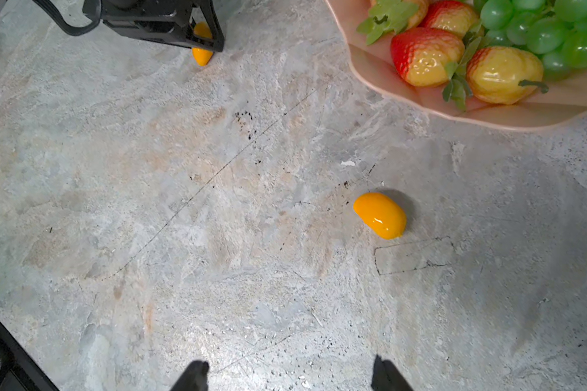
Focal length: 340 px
In my own camera frame, to point at the peach-pink fruit bowl at (x=573, y=99) I have to go up.
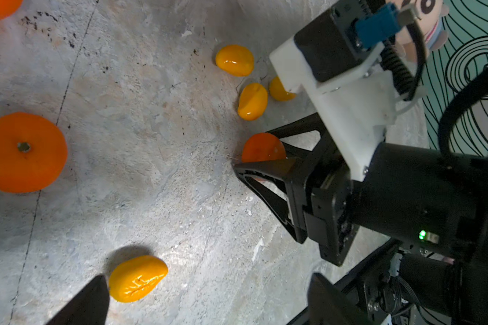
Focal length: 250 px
In my own camera frame, to point at the yellow ovals at (x=251, y=101) I have to go up.
